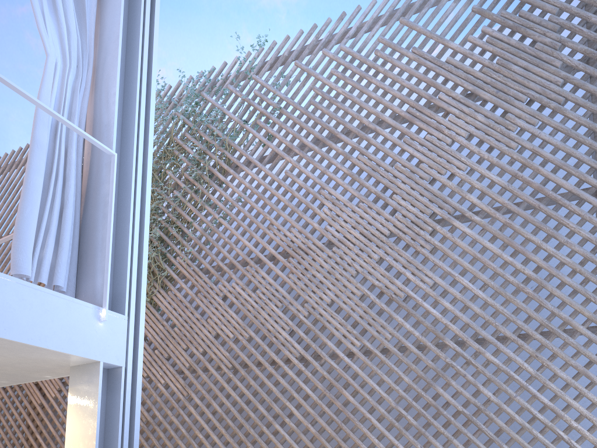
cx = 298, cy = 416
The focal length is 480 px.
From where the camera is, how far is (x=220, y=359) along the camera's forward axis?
3505 mm

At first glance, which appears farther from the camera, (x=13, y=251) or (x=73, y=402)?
(x=73, y=402)

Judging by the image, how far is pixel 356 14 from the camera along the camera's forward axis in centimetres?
337

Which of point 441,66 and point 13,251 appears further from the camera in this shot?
point 441,66

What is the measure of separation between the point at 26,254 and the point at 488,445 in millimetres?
2343

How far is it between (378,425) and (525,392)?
1410 millimetres

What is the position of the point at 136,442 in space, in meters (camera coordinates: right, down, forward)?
(-0.52, 0.08, 1.53)

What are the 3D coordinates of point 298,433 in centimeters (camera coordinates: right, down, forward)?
(0, 10, 311)

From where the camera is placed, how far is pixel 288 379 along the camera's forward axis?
468 centimetres

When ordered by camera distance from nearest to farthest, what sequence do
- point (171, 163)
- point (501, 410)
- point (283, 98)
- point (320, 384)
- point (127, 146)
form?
1. point (127, 146)
2. point (501, 410)
3. point (320, 384)
4. point (283, 98)
5. point (171, 163)

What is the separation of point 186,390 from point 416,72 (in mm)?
2584

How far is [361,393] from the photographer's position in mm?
2967

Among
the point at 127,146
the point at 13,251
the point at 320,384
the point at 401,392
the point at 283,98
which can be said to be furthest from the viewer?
the point at 283,98

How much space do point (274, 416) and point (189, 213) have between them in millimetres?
1814

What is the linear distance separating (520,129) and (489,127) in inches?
7.0

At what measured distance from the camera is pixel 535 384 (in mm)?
3548

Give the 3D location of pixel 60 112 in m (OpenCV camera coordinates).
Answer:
(-0.74, -0.95, 1.49)

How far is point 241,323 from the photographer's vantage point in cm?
339

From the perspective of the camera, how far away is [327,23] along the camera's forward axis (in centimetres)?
345

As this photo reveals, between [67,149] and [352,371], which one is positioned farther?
[352,371]

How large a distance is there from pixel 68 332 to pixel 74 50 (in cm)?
97

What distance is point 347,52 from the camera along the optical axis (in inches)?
129

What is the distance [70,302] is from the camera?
4.47ft
